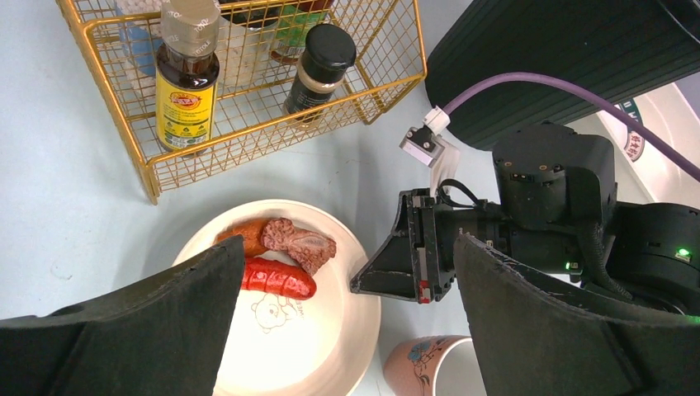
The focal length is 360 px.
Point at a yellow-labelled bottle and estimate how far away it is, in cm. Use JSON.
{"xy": [186, 57], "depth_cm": 20.0}
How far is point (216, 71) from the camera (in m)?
0.229
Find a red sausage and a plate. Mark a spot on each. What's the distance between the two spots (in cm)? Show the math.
Red sausage: pixel (271, 276), depth ≈ 31.8 cm
Plate: pixel (300, 342), depth ≈ 34.0 cm
Offset in the image plane ≈ 7.2 cm
Depth offset = 34.0 - 31.8 = 2.2 cm
Straight-line distance = √(offset in the image plane² + depth offset²) = √(7.2² + 2.2²) = 7.5 cm
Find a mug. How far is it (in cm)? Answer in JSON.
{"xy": [431, 366], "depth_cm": 28.5}
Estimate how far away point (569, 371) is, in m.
0.070
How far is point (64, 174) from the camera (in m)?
0.299
